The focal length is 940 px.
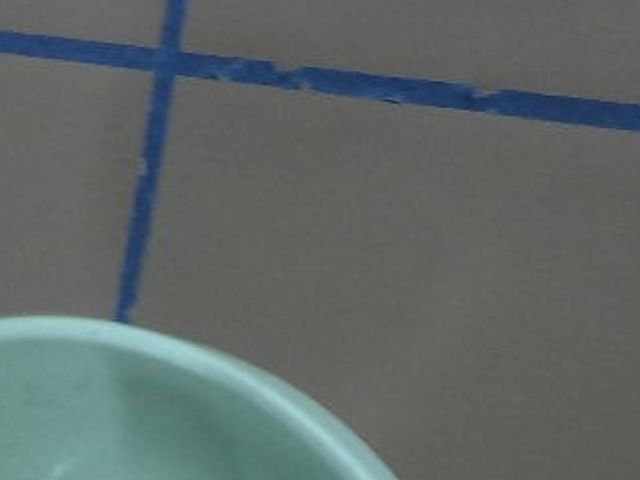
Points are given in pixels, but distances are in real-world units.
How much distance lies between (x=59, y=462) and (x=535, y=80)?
0.728 feet

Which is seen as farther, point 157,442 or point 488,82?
point 488,82

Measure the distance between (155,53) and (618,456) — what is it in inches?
9.52

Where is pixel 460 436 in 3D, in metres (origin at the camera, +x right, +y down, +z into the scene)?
(0.052, 0.072, 0.344)

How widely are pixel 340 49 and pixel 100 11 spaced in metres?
0.110

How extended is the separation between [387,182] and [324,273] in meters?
0.043

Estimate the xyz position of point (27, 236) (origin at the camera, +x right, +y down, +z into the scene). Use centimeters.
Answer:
(-12.3, -0.2, 41.1)

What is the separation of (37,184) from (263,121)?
0.344 feet

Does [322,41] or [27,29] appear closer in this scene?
[322,41]

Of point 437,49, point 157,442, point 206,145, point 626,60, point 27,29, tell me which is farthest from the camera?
point 27,29

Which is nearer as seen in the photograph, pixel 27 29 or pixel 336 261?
pixel 336 261

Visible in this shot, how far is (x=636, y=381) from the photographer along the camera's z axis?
323 mm

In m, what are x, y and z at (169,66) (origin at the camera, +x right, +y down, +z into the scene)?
(-0.062, -0.072, 0.393)

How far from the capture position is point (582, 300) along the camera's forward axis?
33.1 centimetres

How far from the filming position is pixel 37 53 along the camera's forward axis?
0.415 metres

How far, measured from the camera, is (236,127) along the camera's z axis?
381 mm

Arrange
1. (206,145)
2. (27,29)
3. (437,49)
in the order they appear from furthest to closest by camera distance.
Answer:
1. (27,29)
2. (206,145)
3. (437,49)

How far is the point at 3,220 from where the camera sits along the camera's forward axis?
1.362ft

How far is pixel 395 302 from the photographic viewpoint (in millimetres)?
355

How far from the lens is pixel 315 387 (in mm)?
363

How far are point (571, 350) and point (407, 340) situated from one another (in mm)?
61

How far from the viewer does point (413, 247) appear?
0.354 metres

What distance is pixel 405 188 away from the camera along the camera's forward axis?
0.356 metres
